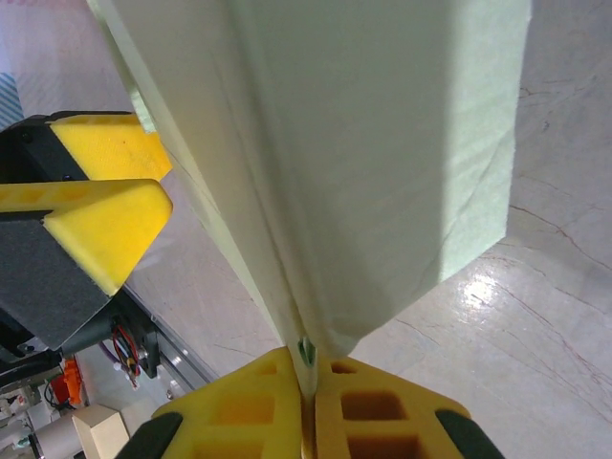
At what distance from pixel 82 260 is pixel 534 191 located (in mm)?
136

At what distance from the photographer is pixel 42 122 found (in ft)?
0.58

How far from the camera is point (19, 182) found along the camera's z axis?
172 mm

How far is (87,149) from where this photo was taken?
0.602ft

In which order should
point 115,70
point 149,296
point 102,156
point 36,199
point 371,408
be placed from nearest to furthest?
point 371,408 → point 36,199 → point 102,156 → point 115,70 → point 149,296

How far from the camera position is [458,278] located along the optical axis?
0.12 m

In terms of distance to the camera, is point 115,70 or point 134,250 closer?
point 134,250

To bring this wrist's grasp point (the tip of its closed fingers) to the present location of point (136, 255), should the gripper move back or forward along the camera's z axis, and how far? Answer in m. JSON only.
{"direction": "forward", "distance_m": 0.039}

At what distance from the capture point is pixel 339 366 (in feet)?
0.27

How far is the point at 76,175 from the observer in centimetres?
19.0

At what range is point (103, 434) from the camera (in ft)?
1.81

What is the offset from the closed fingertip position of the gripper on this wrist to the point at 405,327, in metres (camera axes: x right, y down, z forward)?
(0.038, 0.002, 0.050)

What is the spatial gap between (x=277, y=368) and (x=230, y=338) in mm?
180

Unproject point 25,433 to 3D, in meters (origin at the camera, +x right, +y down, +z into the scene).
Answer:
(-0.811, 0.596, 1.095)

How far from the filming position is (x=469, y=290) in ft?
0.40

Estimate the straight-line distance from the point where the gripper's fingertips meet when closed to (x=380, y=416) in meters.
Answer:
0.03

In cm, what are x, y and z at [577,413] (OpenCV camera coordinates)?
(7.9, 5.3, 10.7)

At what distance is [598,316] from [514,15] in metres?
0.08

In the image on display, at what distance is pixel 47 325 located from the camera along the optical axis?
131 mm

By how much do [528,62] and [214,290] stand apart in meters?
0.21

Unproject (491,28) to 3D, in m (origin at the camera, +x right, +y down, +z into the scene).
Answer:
(0.048, -0.051, 0.094)

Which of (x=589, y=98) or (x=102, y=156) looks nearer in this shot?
(x=589, y=98)

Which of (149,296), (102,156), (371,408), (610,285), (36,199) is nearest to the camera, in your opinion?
(371,408)

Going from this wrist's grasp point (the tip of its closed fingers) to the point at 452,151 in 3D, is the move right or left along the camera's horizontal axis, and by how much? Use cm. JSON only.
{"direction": "right", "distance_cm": 4.0}

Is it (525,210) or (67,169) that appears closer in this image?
(525,210)

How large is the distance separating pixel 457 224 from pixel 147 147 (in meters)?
0.15

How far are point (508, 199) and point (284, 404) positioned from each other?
83mm
